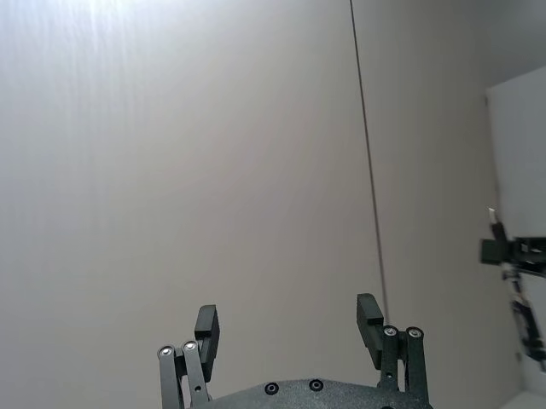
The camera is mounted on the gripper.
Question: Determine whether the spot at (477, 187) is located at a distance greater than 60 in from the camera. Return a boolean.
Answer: false

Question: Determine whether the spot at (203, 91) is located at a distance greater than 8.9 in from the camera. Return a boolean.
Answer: true

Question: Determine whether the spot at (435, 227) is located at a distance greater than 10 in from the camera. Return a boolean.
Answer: true

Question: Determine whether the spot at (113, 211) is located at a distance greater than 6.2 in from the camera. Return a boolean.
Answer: true

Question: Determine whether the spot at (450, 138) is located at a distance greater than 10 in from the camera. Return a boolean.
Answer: true

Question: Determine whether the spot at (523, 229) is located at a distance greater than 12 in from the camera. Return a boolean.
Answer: true

